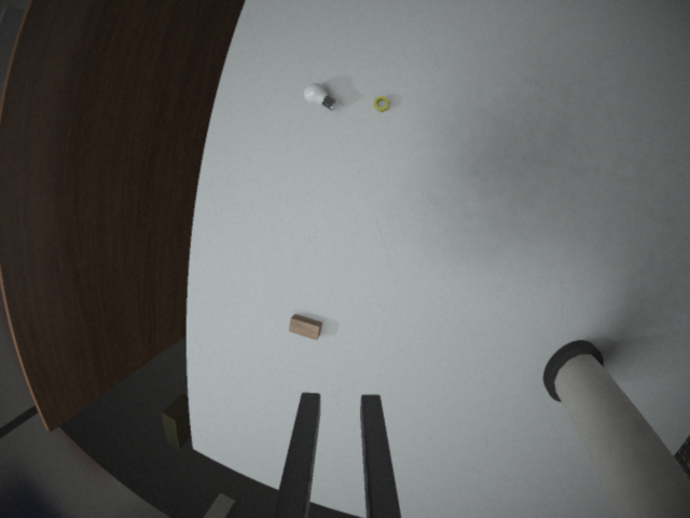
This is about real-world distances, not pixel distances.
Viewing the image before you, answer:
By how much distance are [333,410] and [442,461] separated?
0.196 m

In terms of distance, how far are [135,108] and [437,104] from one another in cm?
57.8

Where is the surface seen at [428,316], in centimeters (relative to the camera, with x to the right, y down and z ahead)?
(9.9, 6.9, 36.1)

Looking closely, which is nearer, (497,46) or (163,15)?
(497,46)

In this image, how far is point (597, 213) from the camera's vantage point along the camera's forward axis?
0.286 m

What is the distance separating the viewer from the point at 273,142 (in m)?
0.354

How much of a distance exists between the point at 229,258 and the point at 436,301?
27.1cm

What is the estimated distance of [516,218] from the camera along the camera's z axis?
1.027 ft

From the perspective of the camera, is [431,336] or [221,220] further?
[221,220]

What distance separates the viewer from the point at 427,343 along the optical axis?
1.211ft

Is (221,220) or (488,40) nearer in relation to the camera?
(488,40)

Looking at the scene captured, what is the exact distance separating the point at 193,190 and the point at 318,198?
0.590 meters

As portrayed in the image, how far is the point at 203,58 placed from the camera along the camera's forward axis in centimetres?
61.8

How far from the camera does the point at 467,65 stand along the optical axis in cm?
28.6

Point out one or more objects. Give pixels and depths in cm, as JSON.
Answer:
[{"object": "bulb", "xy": [319, 96], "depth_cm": 31.0}, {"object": "block", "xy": [305, 327], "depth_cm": 38.3}, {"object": "nut", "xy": [378, 99], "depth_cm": 31.1}]

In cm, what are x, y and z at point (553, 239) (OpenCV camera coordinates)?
(24.0, -2.3, 30.7)

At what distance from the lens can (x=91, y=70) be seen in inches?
13.88

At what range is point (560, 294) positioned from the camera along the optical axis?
0.318 meters
